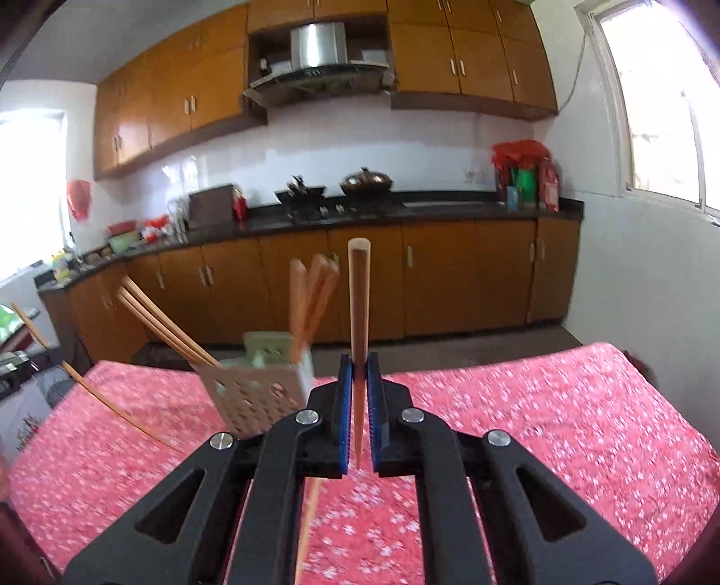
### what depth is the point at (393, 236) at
1.359 meters.

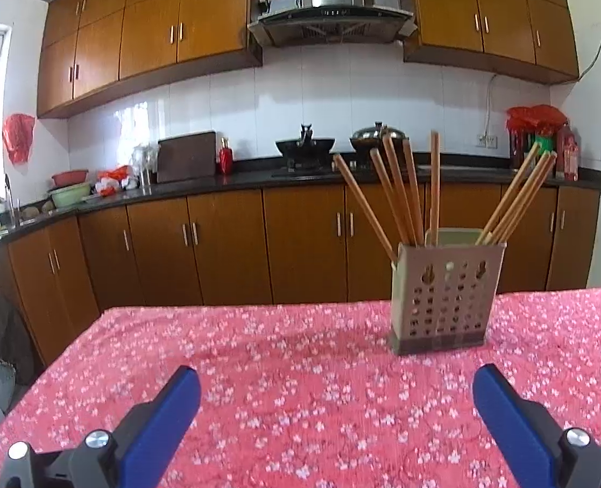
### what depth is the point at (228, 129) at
1.969 meters.

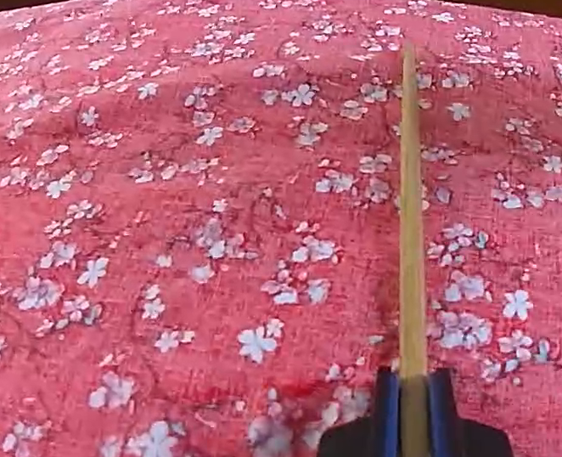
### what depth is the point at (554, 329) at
0.127 meters.

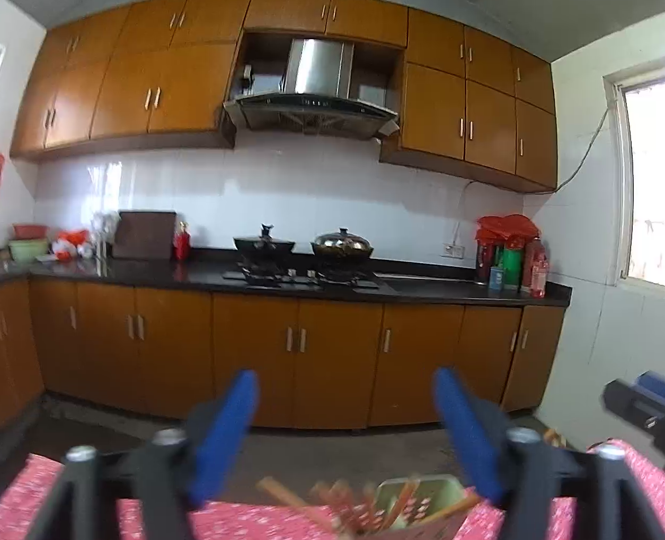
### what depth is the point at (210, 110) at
1.386 meters.

